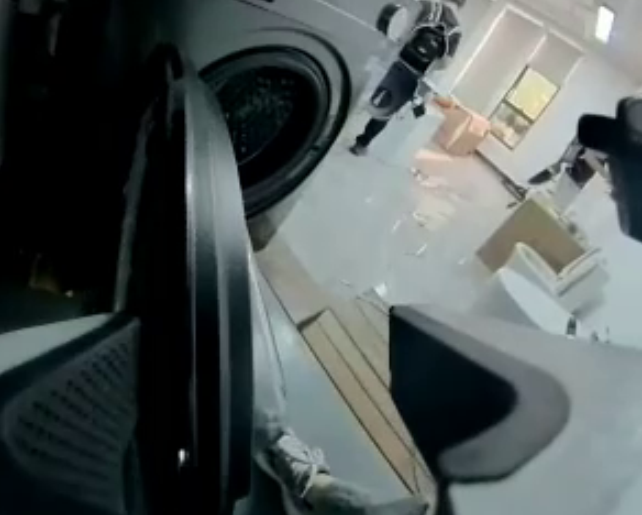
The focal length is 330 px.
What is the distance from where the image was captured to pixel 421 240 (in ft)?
8.06

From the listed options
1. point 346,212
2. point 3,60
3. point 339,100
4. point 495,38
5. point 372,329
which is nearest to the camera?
point 3,60

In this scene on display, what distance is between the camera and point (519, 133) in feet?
15.64

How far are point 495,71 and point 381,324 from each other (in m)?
5.27

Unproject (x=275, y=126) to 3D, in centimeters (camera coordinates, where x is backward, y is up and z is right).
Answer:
(-69.4, 28.9, -9.7)

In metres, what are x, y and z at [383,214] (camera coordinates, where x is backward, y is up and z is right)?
(-2.430, 0.299, 0.458)

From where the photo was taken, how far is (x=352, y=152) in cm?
287.0

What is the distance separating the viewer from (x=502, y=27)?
441.7cm

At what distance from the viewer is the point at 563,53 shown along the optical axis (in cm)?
404.7

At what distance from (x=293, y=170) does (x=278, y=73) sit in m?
0.26

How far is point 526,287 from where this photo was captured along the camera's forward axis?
5.487ft

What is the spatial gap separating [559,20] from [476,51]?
4.947 feet

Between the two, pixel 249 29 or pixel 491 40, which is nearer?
pixel 249 29

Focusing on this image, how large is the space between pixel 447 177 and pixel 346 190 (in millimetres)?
2039

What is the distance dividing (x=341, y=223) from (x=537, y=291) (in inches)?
45.46

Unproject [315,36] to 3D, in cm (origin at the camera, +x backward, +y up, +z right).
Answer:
(-44.4, 34.3, 0.0)

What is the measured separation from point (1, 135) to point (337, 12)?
0.66 m

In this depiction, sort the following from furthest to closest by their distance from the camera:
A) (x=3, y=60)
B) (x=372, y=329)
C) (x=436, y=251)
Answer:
1. (x=436, y=251)
2. (x=372, y=329)
3. (x=3, y=60)

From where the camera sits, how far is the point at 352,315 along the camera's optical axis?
1.36 meters

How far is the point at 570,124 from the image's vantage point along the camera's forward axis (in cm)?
422.7

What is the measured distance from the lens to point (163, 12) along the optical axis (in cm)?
28.2

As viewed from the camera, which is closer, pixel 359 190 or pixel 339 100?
pixel 339 100

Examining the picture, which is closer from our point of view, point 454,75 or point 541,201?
point 541,201
